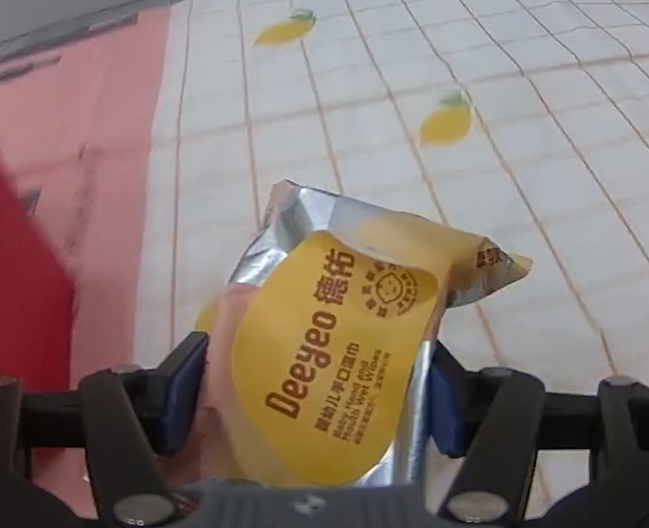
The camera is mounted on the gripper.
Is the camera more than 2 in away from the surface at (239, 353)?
Yes
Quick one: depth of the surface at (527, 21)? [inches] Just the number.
16.1
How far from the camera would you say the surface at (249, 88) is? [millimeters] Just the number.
395
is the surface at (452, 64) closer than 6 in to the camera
No
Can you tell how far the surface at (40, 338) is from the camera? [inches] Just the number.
9.4
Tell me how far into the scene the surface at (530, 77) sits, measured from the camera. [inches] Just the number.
14.2
